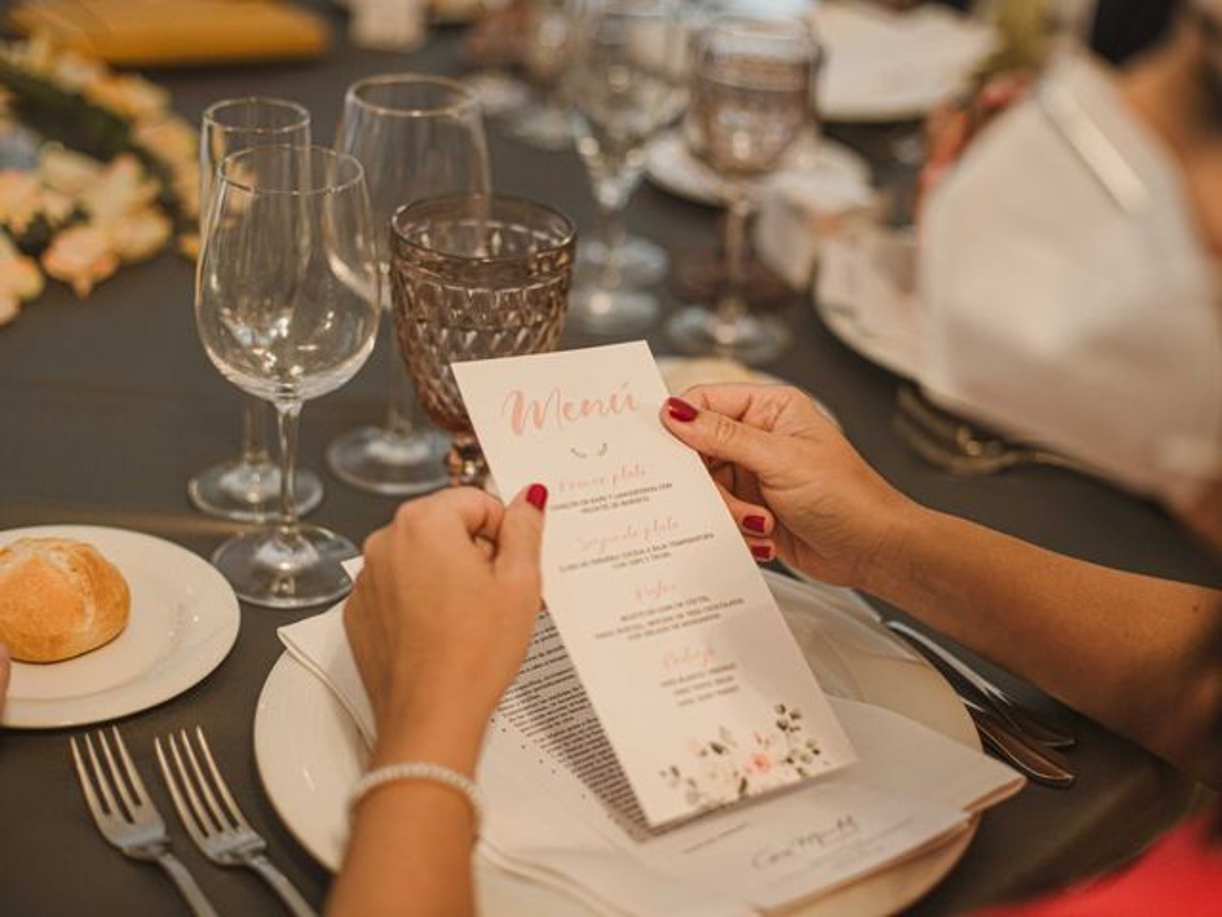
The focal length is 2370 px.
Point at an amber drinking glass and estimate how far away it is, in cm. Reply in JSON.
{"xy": [476, 298], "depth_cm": 102.3}
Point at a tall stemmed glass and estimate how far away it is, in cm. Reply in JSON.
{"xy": [287, 331], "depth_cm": 102.7}
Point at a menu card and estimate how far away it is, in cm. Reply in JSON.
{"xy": [652, 583], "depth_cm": 91.7}
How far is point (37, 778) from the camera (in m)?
0.912
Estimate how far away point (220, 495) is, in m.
1.117
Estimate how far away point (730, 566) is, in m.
0.937
